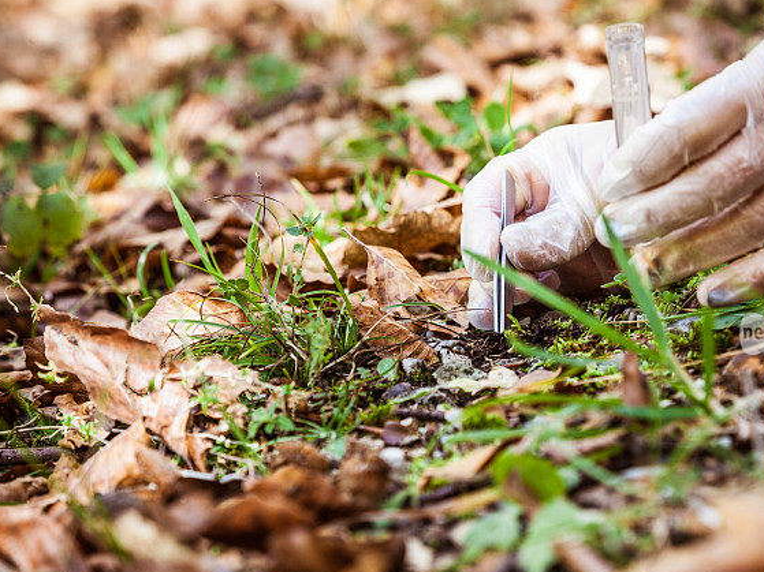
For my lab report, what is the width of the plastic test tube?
1.5 centimetres.
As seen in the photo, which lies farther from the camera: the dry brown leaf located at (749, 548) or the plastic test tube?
The plastic test tube.
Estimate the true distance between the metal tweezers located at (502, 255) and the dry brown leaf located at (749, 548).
20.3 centimetres.
